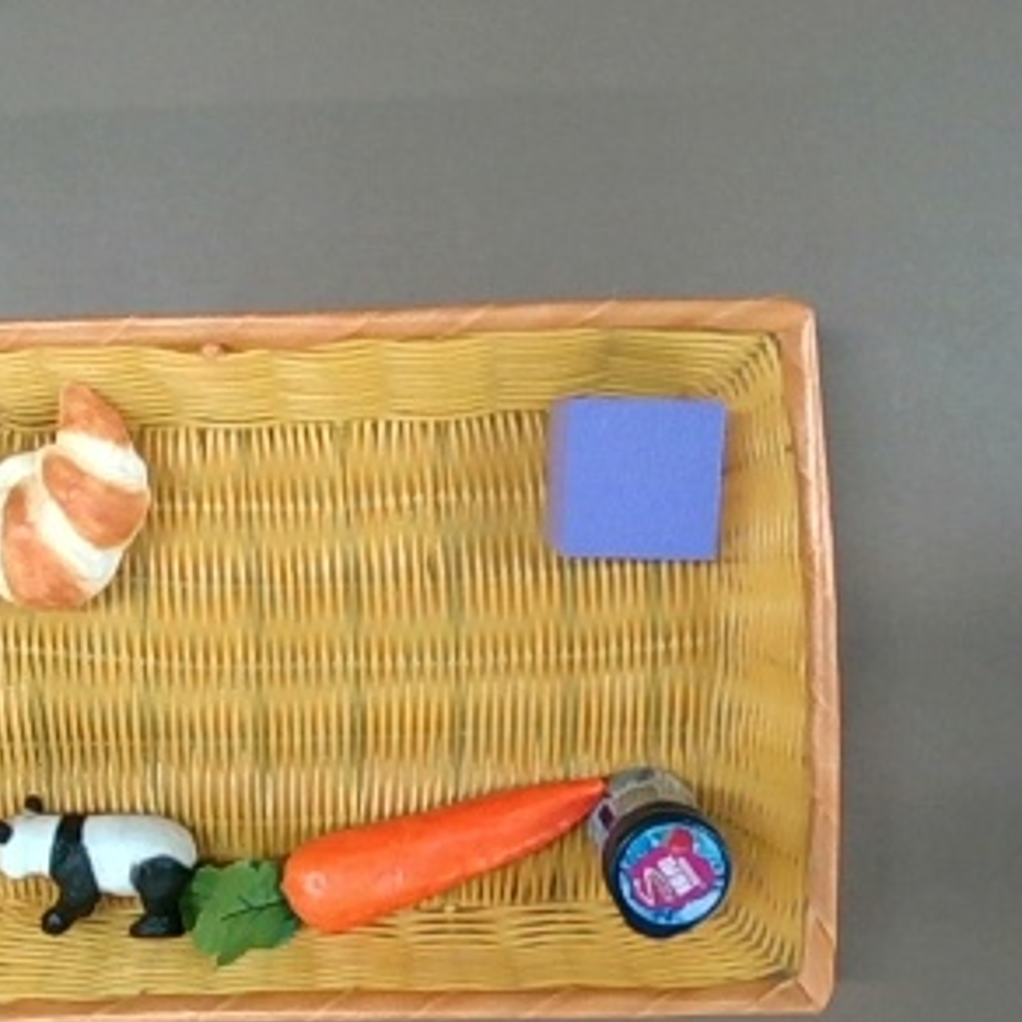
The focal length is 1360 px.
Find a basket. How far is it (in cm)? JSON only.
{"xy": [337, 631], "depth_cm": 59.1}
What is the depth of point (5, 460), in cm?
55.6
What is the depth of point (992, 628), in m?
0.594
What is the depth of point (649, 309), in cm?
51.2
